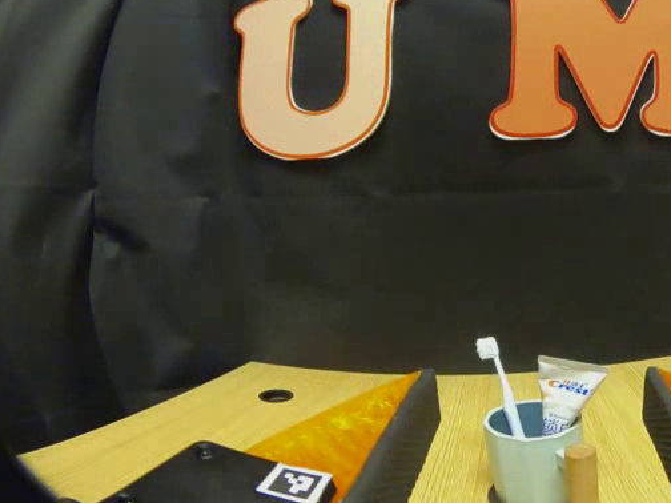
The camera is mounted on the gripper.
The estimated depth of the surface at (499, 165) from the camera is 539 millimetres.
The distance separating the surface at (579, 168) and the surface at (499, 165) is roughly 113 millimetres.
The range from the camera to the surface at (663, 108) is 414 millimetres.
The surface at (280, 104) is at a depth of 662 millimetres.
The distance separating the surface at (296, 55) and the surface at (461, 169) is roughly 352 millimetres.
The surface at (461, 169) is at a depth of 559 millimetres.
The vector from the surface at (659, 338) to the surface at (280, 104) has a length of 727 millimetres.
